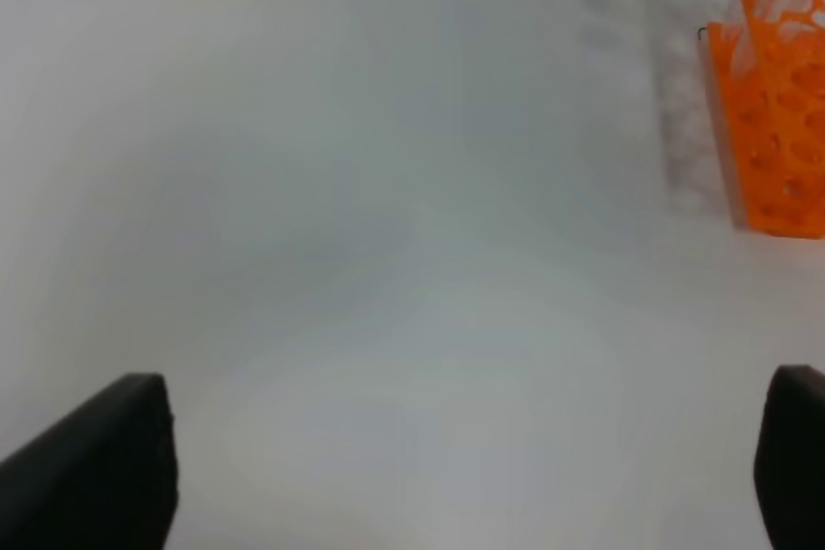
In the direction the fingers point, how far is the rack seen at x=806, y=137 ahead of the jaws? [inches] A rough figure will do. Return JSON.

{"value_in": 12}

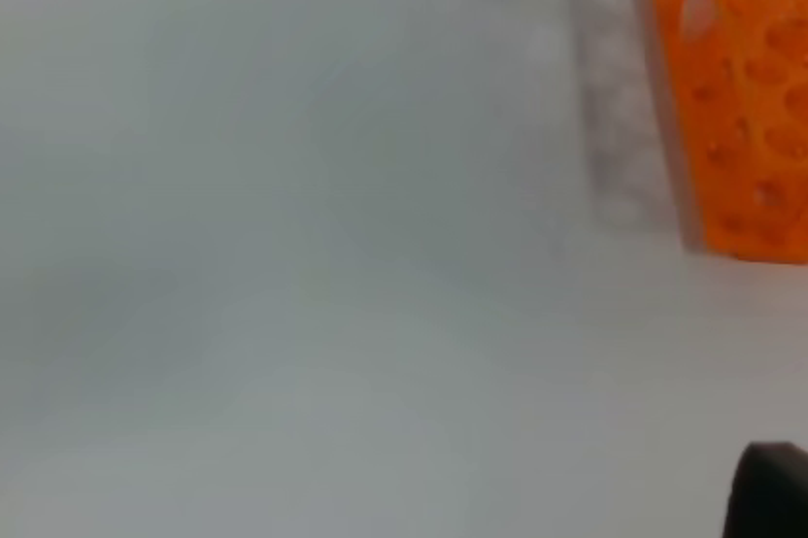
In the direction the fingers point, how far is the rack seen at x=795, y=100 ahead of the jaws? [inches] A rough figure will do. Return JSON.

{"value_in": 13}

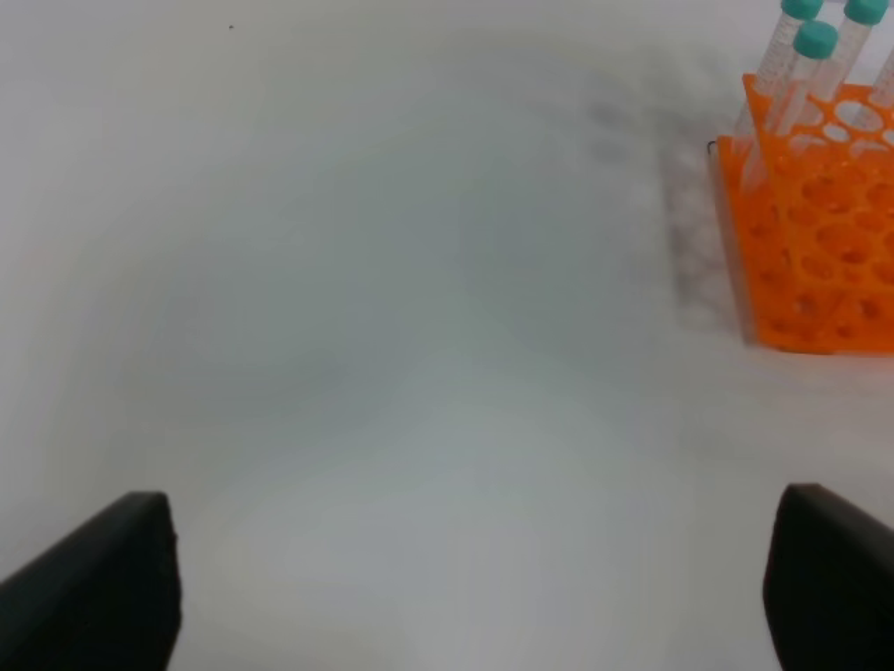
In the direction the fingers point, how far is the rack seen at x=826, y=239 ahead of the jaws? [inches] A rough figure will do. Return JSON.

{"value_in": 13}

